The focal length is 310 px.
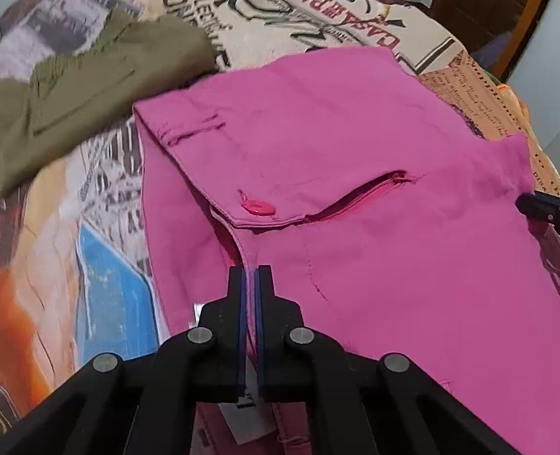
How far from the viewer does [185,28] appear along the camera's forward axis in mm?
233

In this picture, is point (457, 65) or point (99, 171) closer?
point (99, 171)

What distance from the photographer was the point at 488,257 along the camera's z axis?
17.8 centimetres

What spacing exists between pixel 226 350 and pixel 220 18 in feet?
1.460

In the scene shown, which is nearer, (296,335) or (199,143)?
(296,335)

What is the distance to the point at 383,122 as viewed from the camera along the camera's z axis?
0.795 ft

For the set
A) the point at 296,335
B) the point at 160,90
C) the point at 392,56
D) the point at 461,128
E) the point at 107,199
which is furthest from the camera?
the point at 392,56

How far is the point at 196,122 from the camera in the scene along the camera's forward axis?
0.208 m

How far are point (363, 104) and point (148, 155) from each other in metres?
0.192

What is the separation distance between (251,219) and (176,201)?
4.6cm

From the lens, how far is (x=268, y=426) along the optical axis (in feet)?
0.330

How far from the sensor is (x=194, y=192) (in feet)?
0.570

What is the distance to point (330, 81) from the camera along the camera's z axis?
10.56 inches

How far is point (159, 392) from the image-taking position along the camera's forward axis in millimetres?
58

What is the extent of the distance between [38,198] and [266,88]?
0.225 metres

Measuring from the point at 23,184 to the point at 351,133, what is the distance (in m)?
0.302

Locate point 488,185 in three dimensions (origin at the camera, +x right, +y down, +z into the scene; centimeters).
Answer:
(16.7, -2.8, 20.0)

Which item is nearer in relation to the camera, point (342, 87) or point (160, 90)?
point (160, 90)

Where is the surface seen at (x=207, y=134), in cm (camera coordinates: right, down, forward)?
(-5.1, -6.6, 20.4)

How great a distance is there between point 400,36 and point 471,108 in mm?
144

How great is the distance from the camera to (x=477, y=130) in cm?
30.1

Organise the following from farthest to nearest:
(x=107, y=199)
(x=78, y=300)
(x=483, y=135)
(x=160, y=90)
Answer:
1. (x=483, y=135)
2. (x=160, y=90)
3. (x=107, y=199)
4. (x=78, y=300)

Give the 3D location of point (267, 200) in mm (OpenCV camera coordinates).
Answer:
(-7, -15, 172)
